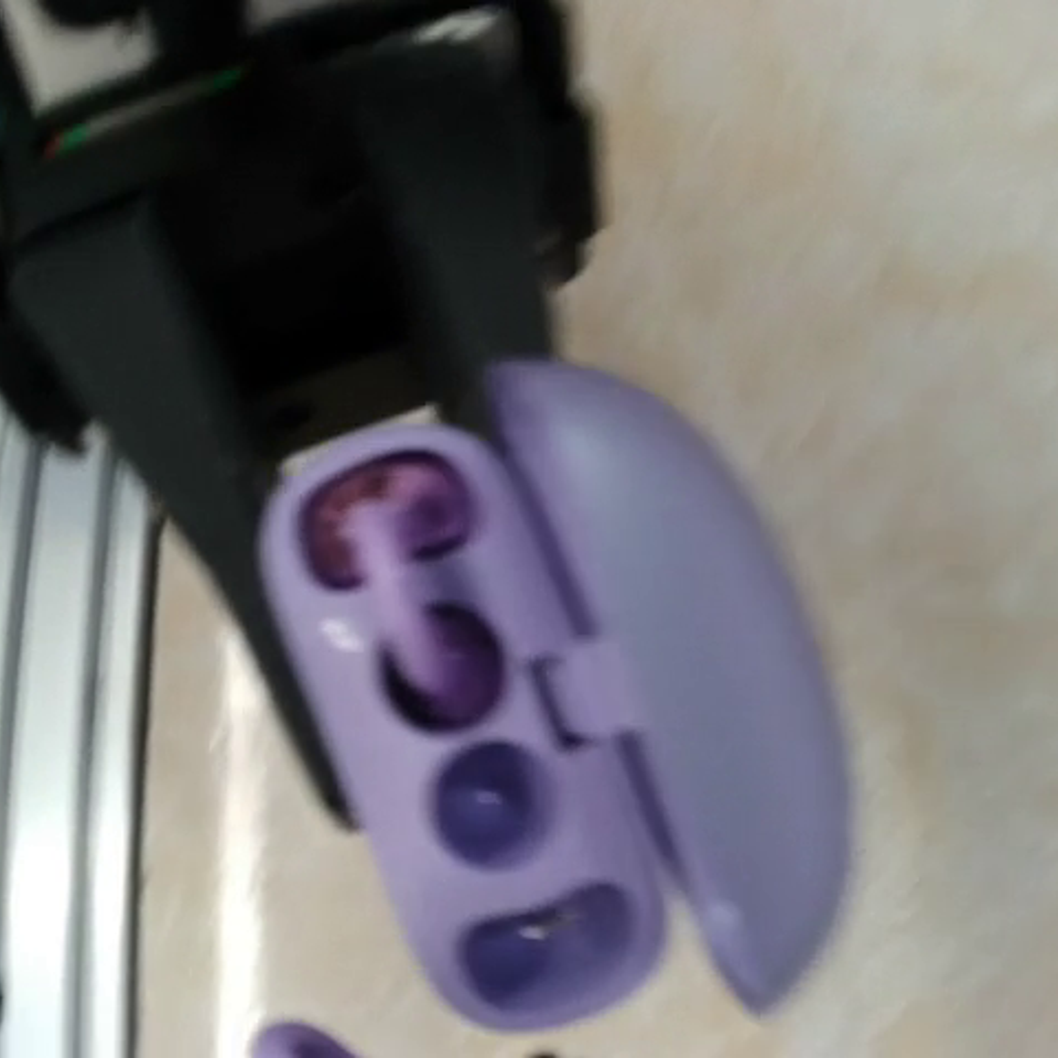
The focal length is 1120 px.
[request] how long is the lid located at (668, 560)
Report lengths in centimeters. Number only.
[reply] 5.4
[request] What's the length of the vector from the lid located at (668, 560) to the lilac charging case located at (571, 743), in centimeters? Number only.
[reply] 2.8
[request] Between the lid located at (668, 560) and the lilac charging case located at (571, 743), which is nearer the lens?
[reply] lid
